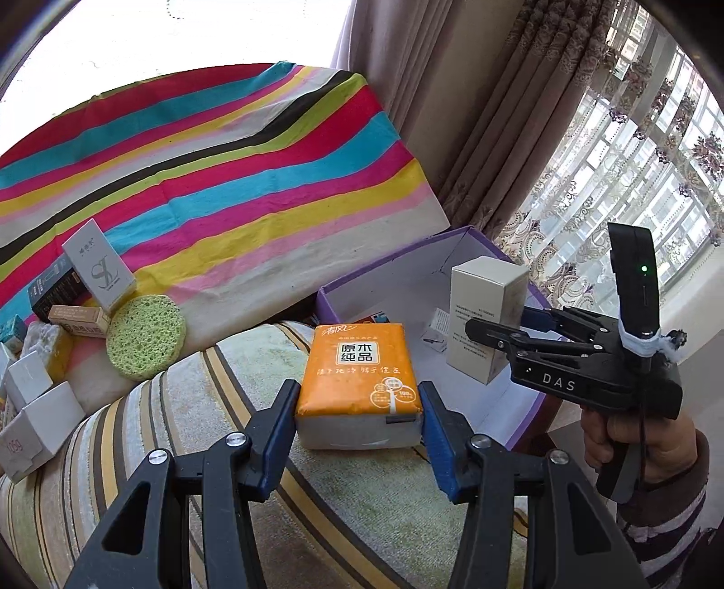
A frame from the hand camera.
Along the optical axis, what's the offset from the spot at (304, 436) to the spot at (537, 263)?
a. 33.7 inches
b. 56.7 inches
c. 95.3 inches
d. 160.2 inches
a
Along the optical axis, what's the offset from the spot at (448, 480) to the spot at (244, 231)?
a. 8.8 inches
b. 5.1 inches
a
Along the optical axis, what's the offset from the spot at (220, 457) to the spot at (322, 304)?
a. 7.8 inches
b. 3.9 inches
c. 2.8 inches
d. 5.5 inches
a
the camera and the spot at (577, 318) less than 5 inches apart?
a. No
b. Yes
a
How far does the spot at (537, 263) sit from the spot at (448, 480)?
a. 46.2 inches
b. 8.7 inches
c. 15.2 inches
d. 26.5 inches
a
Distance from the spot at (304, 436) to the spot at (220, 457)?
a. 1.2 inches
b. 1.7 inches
b
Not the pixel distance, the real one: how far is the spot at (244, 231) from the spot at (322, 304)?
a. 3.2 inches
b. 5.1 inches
b
